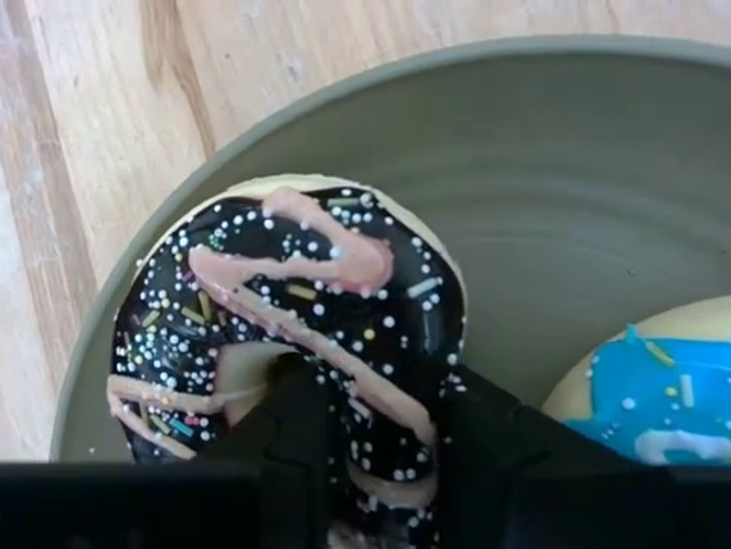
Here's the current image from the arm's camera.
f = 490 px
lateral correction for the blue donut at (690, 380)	4 cm to the right.
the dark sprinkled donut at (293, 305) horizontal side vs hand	Left.
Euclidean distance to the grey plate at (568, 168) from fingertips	6 cm.
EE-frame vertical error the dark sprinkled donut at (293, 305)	2 cm up.
